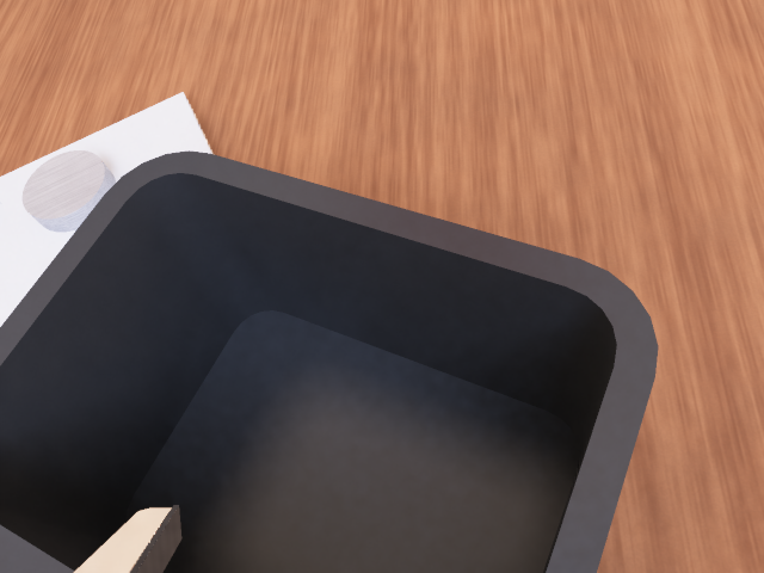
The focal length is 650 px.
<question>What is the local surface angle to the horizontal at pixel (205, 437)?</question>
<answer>Approx. 0 deg</answer>
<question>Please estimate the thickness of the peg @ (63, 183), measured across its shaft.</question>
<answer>Approx. 3.8 cm</answer>
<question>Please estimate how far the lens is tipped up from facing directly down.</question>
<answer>Approx. 32 deg</answer>
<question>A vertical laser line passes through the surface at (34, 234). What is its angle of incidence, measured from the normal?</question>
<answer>Approx. 0 deg</answer>
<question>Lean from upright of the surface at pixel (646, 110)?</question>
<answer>Approx. 90 deg</answer>
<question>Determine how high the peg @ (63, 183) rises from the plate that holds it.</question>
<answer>Approx. 1.0 cm</answer>
